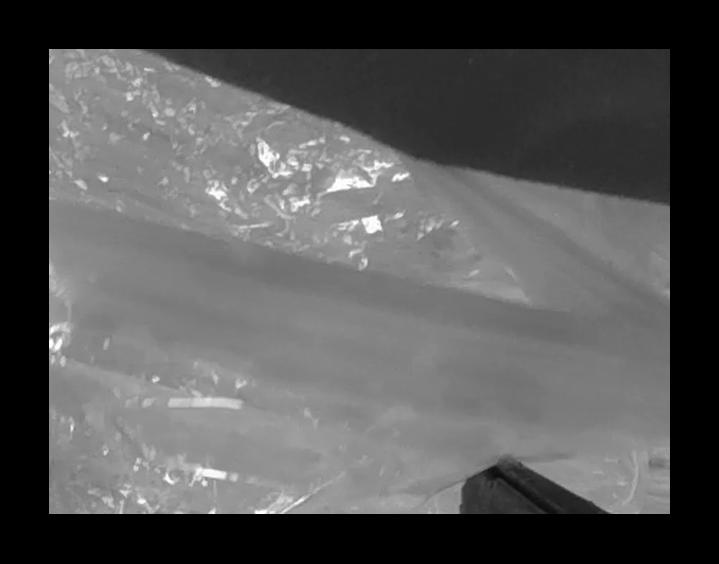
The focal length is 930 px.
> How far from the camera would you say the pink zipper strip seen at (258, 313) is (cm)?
~20.4 centimeters
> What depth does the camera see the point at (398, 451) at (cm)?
~22.1 centimeters
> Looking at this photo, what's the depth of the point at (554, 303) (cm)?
~19.7 centimeters
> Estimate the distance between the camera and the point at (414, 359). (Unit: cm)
~20.6 centimeters
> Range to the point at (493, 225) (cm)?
~18.8 centimeters
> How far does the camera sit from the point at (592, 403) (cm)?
~20.9 centimeters
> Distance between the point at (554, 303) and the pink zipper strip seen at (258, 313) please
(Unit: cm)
~6.1 centimeters
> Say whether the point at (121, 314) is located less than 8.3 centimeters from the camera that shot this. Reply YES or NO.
NO
